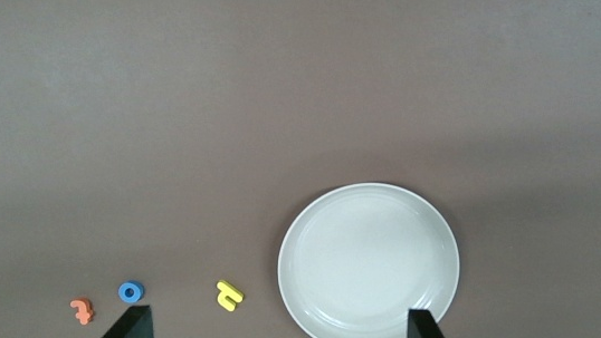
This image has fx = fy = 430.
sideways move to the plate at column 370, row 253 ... right by 7.9 cm
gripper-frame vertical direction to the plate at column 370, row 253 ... down
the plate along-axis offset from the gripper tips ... 31.6 cm
